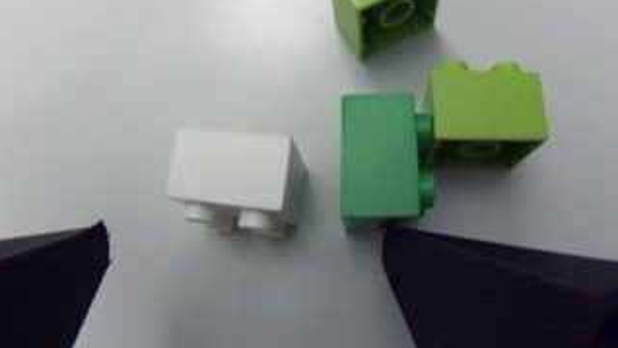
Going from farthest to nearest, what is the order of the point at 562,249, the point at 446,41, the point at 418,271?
the point at 446,41 → the point at 562,249 → the point at 418,271

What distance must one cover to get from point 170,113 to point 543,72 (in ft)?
0.44

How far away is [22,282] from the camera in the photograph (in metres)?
0.06

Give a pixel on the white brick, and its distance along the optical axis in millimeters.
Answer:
[232,175], 111 millimeters

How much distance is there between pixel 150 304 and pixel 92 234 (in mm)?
53

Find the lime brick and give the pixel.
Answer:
(484, 113)

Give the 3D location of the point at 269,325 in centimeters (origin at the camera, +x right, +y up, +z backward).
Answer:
(-1.1, -4.7, -13.1)

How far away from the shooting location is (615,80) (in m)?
0.13

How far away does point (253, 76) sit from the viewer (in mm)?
151

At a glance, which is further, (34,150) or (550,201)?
(34,150)

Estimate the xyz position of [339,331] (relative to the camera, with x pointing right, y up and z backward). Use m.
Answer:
(0.010, -0.048, -0.128)

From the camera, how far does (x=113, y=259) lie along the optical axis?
141 mm

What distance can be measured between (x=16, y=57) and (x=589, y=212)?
24.5 cm

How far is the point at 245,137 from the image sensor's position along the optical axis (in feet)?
0.37

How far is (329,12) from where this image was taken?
153 mm

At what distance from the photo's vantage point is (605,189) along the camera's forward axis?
0.13 meters

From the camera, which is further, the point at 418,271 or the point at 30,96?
the point at 30,96

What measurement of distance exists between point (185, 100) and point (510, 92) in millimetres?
108

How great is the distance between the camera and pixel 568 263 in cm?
6.2

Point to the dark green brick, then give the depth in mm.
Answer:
(379, 160), 107 mm
